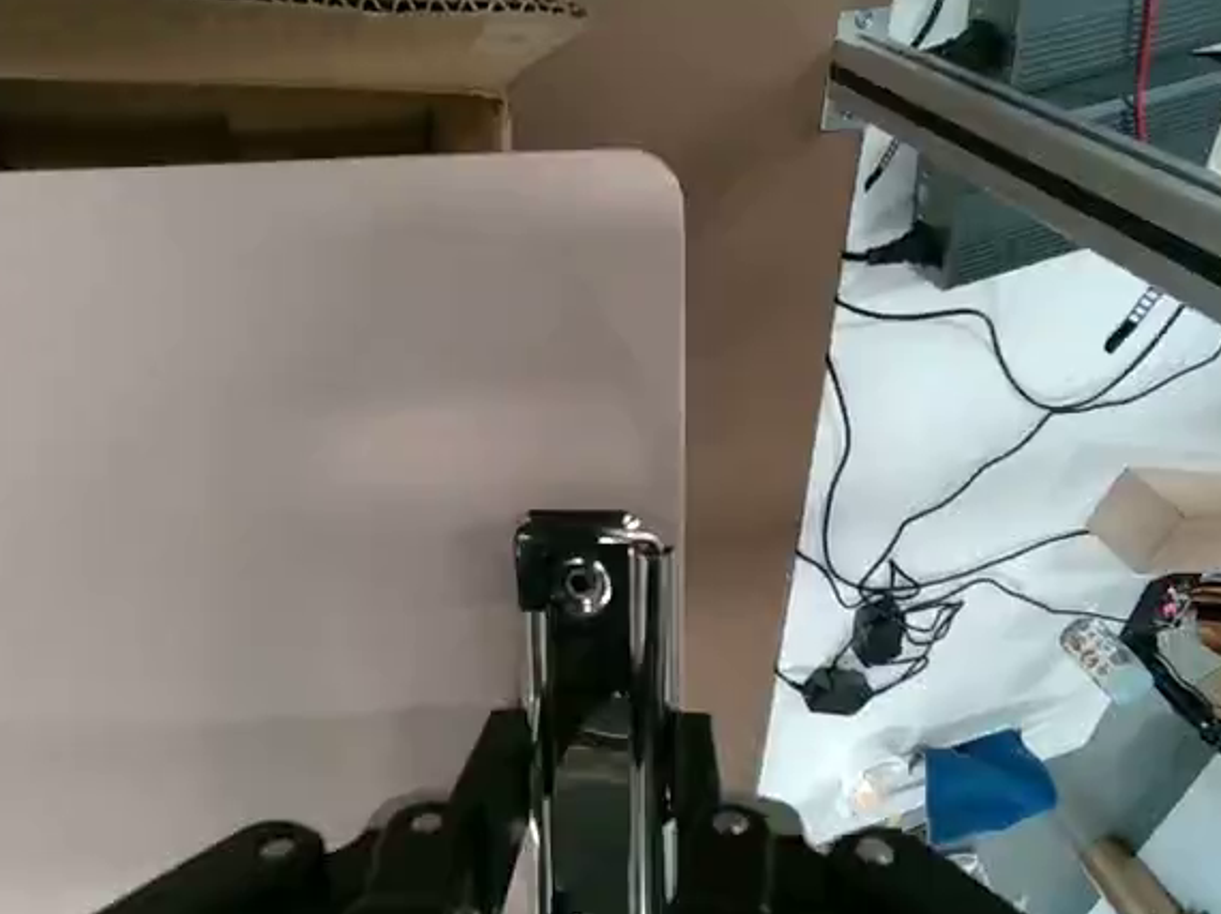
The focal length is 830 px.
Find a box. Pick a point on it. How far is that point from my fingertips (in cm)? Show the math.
Where the fingertips would meet: pixel (604, 756), depth ≈ 15.6 cm
Box: pixel (1166, 519), depth ≈ 96.0 cm
Ahead = object depth - fingertip depth = 96.0 - 15.6 = 80.4 cm
Right of the fingertips ≈ 61.1 cm
Down from the fingertips ≈ -1.3 cm
Total distance = sqrt(ahead^2 + right^2 + down^2) = sqrt(80.4^2 + 61.1^2 + (-1.3)^2) = 101.0 cm
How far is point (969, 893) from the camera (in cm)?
9.3
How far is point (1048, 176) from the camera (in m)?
0.398
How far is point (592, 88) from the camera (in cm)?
51.4
